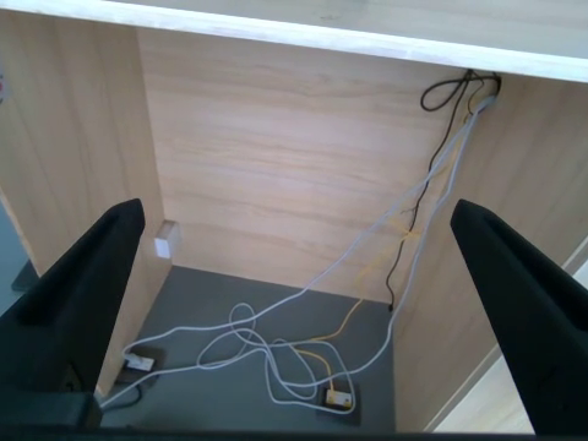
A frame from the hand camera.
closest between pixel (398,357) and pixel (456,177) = Pixel (456,177).
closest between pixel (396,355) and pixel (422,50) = Pixel (422,50).
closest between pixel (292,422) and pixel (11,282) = Pixel (292,422).
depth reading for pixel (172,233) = 44.3 inches.
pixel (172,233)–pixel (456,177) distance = 29.2 inches.
